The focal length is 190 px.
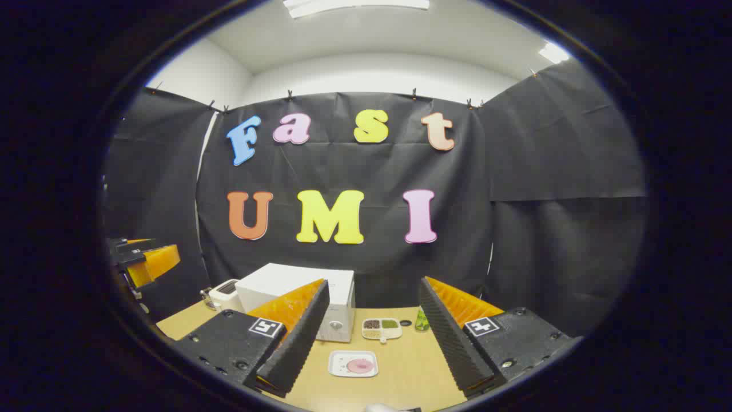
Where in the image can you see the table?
[412, 372]

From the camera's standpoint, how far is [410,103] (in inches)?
36.63

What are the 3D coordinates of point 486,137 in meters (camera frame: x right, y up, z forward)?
(0.736, 0.518, 0.875)

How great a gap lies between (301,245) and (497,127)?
53.92 inches

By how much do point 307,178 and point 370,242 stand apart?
1.689 ft

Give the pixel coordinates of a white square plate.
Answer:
(353, 364)

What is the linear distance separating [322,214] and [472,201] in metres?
0.825

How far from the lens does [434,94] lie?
0.937m

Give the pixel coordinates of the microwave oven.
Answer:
[305, 276]

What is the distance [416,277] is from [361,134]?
0.943 m

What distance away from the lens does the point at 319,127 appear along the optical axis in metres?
0.927

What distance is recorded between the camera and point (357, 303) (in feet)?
2.988

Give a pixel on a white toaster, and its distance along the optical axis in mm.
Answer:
[225,293], 501 mm

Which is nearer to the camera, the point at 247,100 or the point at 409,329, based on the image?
the point at 409,329

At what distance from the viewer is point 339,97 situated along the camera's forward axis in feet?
3.010

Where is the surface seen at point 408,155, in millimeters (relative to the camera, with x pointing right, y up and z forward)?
(218, 335, 922)

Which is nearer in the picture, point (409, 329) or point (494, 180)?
point (409, 329)

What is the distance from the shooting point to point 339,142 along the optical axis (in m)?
0.935

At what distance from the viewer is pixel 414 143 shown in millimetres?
925

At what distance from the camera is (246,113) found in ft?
2.737
